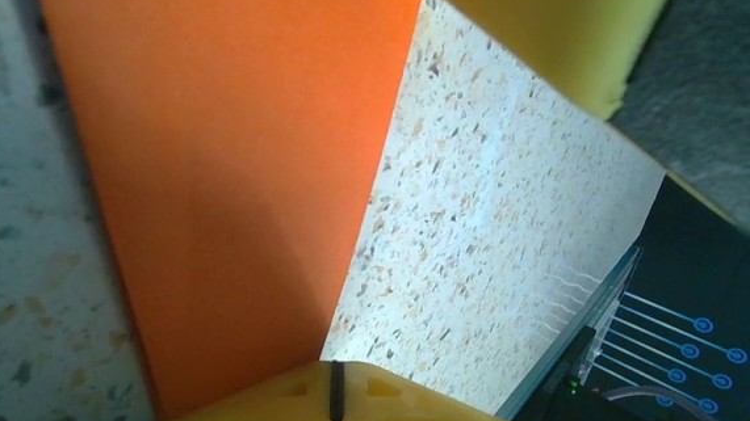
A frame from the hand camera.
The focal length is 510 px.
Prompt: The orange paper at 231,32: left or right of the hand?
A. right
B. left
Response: B. left

